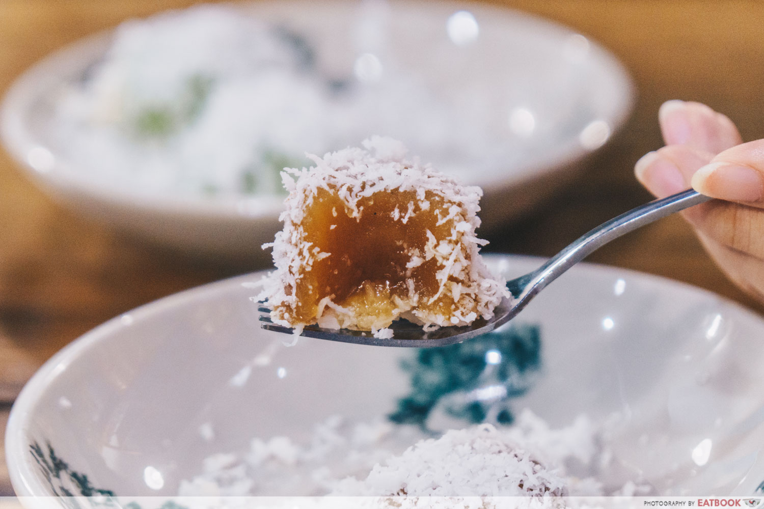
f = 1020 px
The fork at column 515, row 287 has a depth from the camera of 22.0 centimetres.
